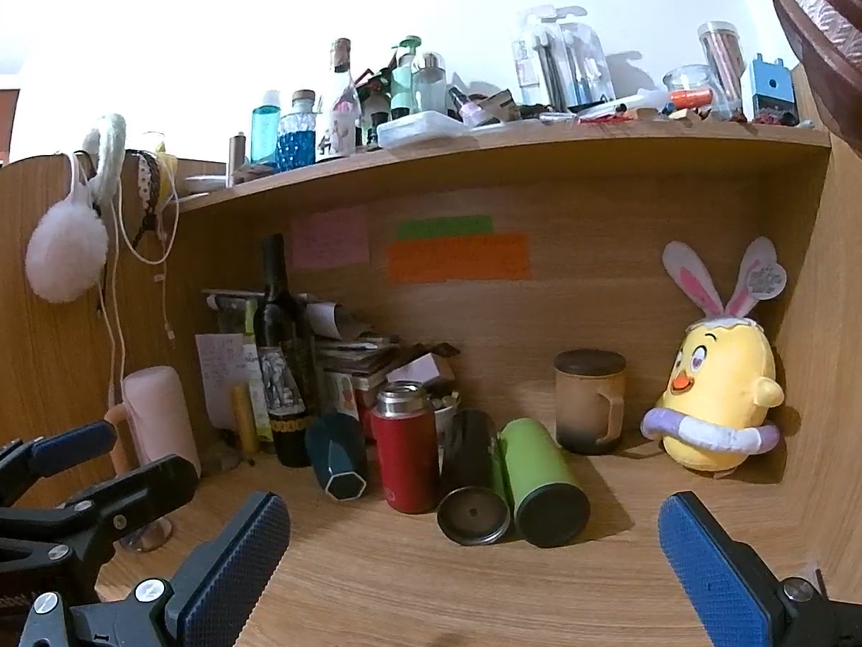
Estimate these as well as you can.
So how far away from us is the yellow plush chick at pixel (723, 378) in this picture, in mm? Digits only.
406

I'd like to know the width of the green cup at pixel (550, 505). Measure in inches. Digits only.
2.3

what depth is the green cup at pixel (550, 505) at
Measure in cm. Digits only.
35.7

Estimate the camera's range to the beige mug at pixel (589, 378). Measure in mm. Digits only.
502

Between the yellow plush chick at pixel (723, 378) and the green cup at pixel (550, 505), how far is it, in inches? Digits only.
9.0

